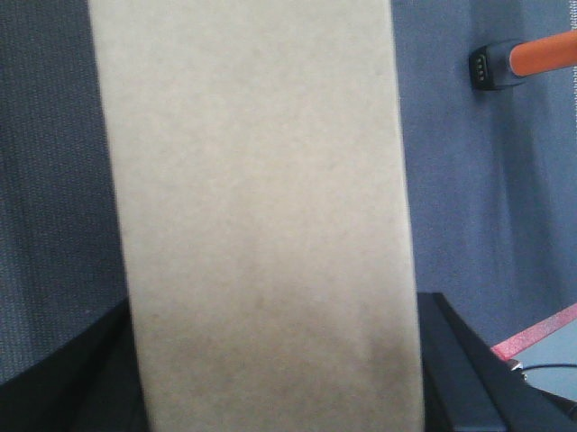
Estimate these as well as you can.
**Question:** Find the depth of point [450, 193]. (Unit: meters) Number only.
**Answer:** 0.446

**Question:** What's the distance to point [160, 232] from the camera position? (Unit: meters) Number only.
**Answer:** 0.075

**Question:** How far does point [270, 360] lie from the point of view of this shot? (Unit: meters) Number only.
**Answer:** 0.077

